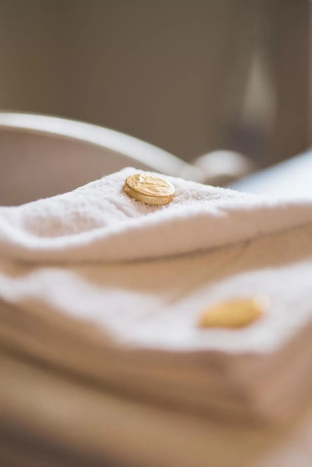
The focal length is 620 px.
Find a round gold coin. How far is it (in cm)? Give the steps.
Position in the image: (233, 313)
Opposite edges: (199, 320), (267, 305)
Size in the image = sqrt((267 - 199)^2 + (320 - 305)^2) = 70 px
Physical size: about 2.4 cm
Distance from the camera = focal length * physical size / size in the image = 620 * 2.4 / 70 = 21.3 cm
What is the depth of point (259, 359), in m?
0.201
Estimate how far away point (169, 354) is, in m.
0.205
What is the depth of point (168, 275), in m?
0.255
